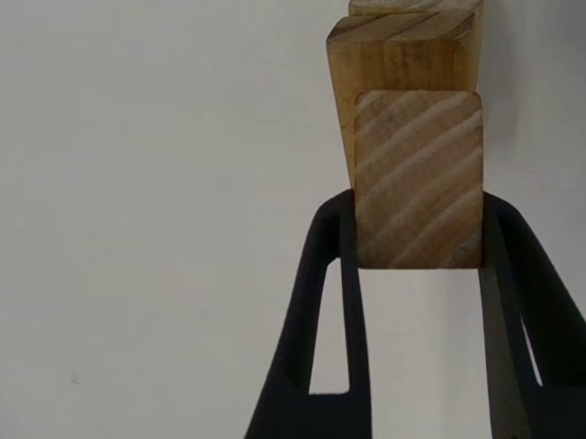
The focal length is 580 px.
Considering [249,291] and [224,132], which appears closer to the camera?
[224,132]

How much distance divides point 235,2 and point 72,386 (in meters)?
0.29

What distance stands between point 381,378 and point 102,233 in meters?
0.14

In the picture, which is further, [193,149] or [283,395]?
[193,149]

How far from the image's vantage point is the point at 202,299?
27.0 cm

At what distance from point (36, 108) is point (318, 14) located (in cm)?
12.0

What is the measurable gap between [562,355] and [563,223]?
10.2cm

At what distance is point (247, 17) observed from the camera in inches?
6.77

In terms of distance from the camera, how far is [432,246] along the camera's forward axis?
0.11 m

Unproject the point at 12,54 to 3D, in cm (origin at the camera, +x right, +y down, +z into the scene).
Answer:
(-9.5, -5.6, 21.5)

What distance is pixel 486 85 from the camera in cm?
15.6

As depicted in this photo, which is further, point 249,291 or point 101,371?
point 101,371

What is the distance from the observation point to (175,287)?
0.27m

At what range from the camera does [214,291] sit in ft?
0.86

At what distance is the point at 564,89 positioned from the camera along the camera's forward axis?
14.8 cm

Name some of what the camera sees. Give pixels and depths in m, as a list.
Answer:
- arched building block (405, 49): 0.111 m
- white table (20, 174): 0.258 m
- rectangular building block (418, 179): 0.107 m

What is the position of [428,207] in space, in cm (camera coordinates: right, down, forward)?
(2.6, -0.2, 10.8)

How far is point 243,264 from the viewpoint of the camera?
243mm
